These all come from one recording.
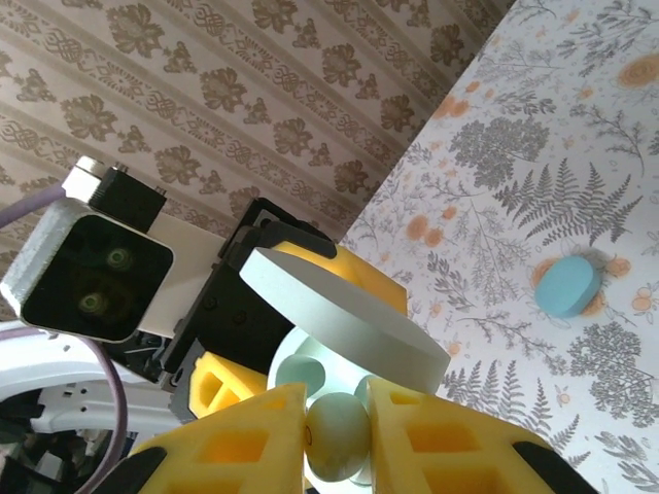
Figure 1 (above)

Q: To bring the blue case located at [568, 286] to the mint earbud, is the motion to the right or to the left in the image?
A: left
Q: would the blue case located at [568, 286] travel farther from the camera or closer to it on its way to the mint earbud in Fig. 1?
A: closer
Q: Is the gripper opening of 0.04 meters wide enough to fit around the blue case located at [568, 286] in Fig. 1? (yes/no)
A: no
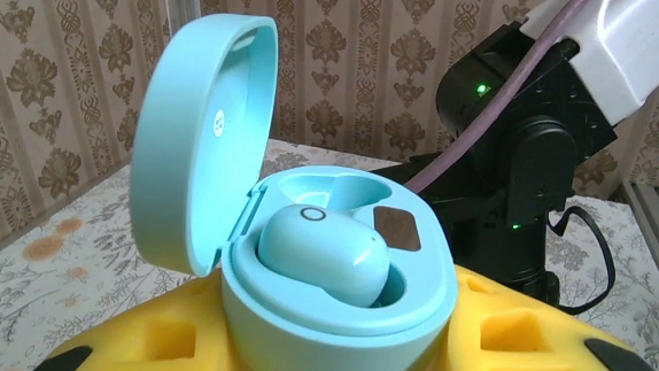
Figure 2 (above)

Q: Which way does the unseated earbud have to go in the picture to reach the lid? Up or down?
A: up
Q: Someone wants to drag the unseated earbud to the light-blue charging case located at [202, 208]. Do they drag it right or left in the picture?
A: left
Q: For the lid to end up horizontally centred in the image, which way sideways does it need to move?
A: right
